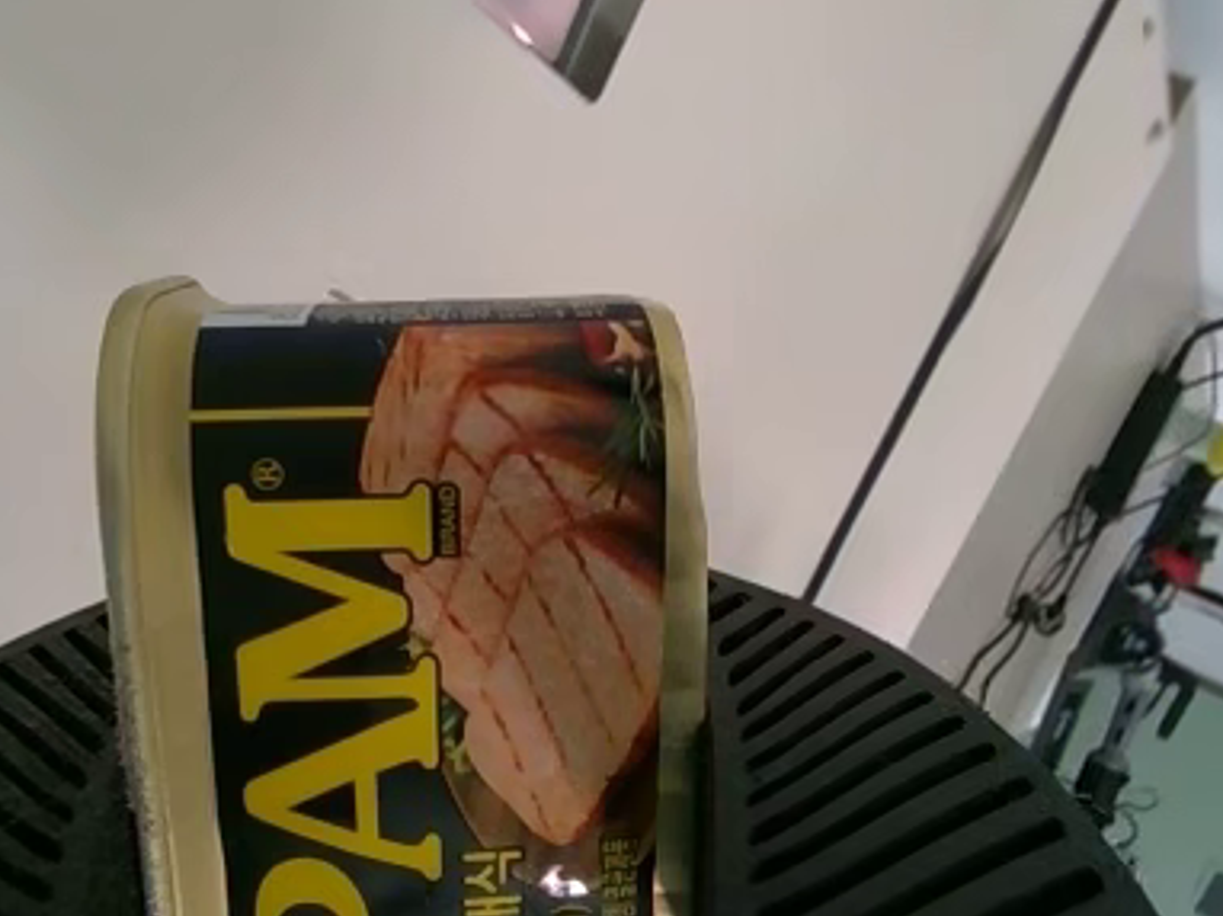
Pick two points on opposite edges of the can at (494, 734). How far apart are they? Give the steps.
Real size ≈ 4.7 cm
Edges: (133, 771), (703, 714)
Size in pixels = √((703 - 133)² + (771 - 714)²) = 573 px
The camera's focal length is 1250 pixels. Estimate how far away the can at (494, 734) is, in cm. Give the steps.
Depth = focal length × real size / size in pixels = 1250 × 4.7 / 573 = 10.3 cm
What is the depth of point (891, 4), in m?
0.414
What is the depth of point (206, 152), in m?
0.227
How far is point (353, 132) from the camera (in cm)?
25.3
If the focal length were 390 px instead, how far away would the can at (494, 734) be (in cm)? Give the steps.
Depth = focal length × real size / size in pixels = 390 × 4.7 / 573 = 3.2 cm
